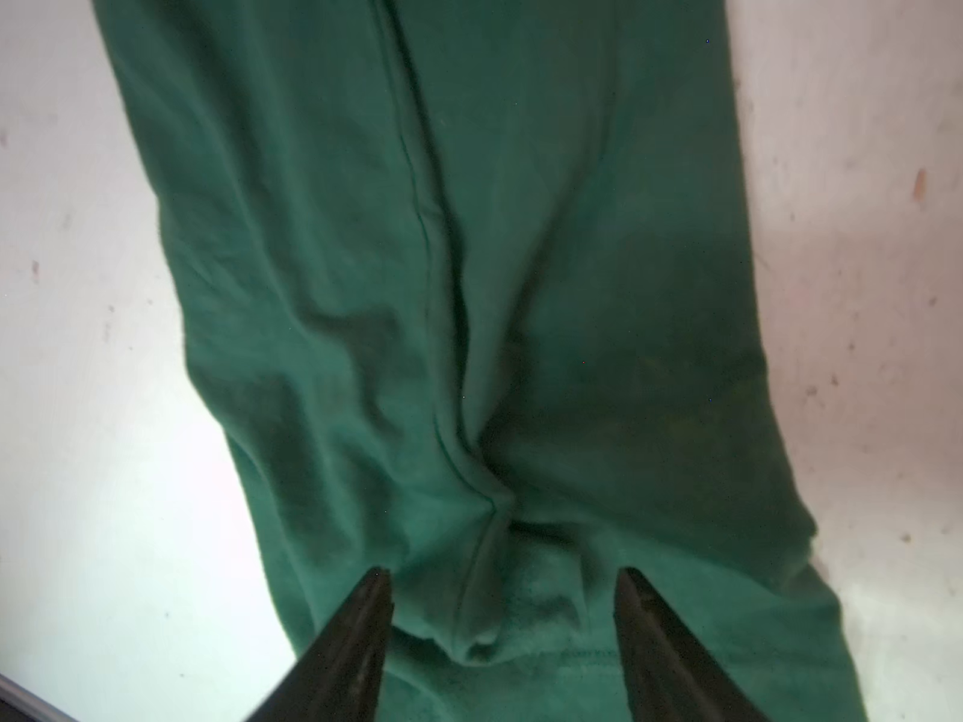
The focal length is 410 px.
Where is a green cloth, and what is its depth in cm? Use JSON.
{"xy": [449, 186], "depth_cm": 13.2}
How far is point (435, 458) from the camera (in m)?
0.140
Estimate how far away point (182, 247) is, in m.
0.165
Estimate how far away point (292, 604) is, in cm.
16.3
